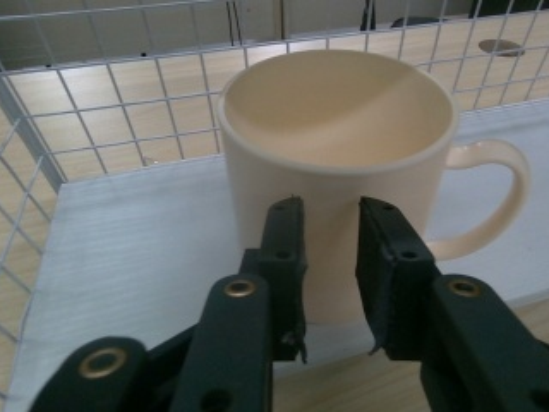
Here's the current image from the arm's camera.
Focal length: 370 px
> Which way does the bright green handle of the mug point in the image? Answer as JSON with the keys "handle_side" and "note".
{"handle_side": "right", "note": "The handle is not bright green; it is a pale cream colour like the rest of the mug."}
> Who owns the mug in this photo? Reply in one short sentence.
The photo doesn't show who owns the mug.
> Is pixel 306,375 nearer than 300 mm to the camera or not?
yes
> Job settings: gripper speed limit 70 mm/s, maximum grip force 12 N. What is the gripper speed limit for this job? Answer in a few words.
70 mm/s
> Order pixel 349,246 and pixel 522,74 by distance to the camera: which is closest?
pixel 349,246
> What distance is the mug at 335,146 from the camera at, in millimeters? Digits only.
188
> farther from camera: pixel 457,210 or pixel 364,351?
pixel 457,210
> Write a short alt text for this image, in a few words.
Black gripper fingers before a cream mug
